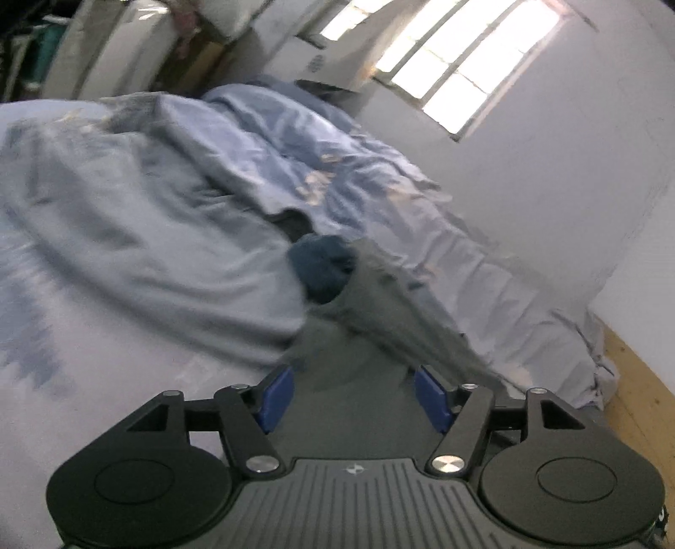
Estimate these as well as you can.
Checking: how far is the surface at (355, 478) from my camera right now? about 2.1 inches
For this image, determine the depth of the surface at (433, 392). about 4.4 inches
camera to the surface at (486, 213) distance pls about 52.7 inches
